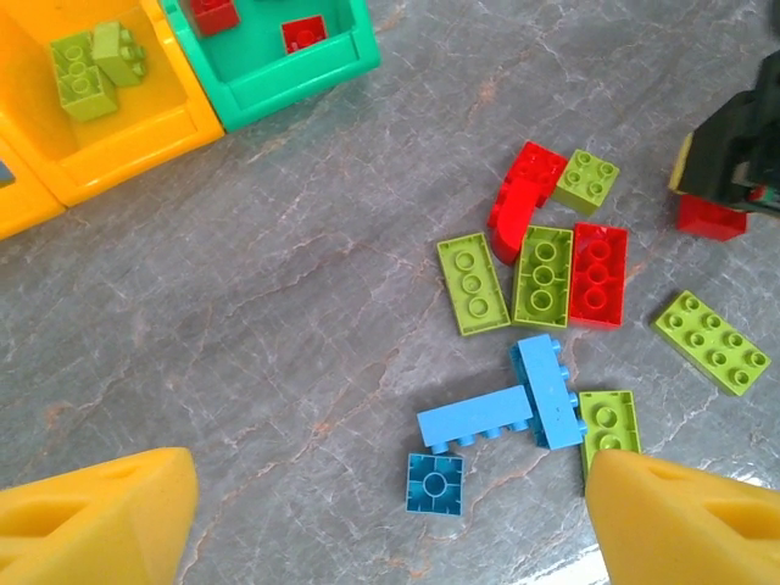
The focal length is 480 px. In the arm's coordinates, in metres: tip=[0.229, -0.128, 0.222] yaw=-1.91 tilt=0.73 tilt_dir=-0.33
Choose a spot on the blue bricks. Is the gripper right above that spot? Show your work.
Blue bricks: at (512, 410)
Going straight down, the gripper lands at: (400, 442)
Error right in the image ≈ 0.064 m
Error up in the image ≈ 0.017 m
Image right, in the arm's axes = (cos(yaw), sin(yaw)) = (cos(-1.91), sin(-1.91)) = (-0.333, -0.943)
Image up, in the arm's axes = (-sin(yaw), cos(yaw)) = (0.943, -0.333)
Move = error right × image right + error up × image up = 0.064 × (-0.333, -0.943) + 0.017 × (0.943, -0.333) = (-0.005, -0.066) m
Goal = tip + move = (0.229, -0.128) + (-0.005, -0.066) = (0.224, -0.194) m
Distance to move = √((-0.005)² + (-0.066)²) = 0.066 m
Lined up (within 0.02 m)? 0.066 ≥ 0.02, so no
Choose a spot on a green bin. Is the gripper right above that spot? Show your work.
Green bin: at (299, 83)
Going straight down, the gripper lands at: (400, 442)
Error right in the image ≈ -0.064 m
Error up in the image ≈ 0.238 m
Image right, in the arm's axes = (cos(yaw), sin(yaw)) = (cos(-1.91), sin(-1.91)) = (-0.333, -0.943)
Image up, in the arm's axes = (-sin(yaw), cos(yaw)) = (0.943, -0.333)
Move = error right × image right + error up × image up = -0.064 × (-0.333, -0.943) + 0.238 × (0.943, -0.333) = (0.246, -0.019) m
Goal = tip + move = (0.229, -0.128) + (0.246, -0.019) = (0.475, -0.147) m
Distance to move = √(0.246² + (-0.019)²) = 0.247 m
Lined up (within 0.02 m)? 0.247 ≥ 0.02, so no
